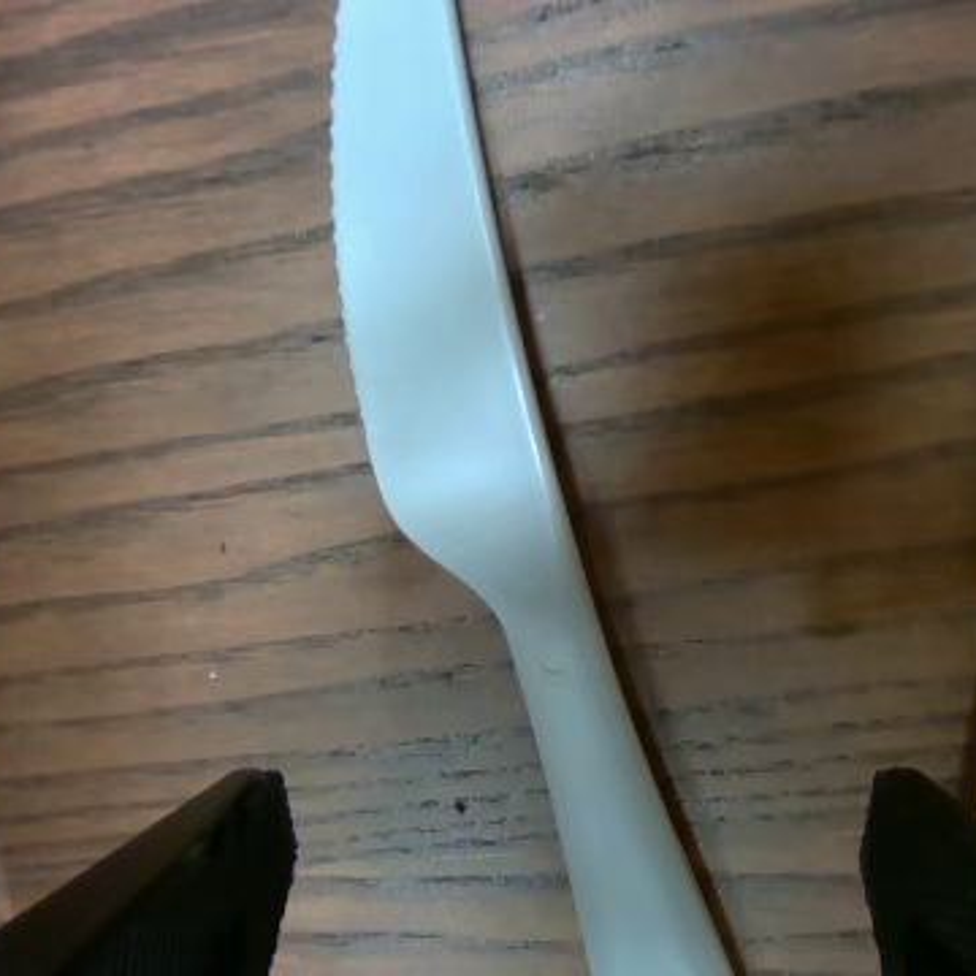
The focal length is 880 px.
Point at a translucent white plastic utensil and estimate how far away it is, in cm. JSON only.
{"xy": [437, 348], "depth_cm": 10.7}
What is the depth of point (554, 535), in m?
0.112
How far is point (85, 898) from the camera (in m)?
0.065
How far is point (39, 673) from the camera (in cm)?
12.7
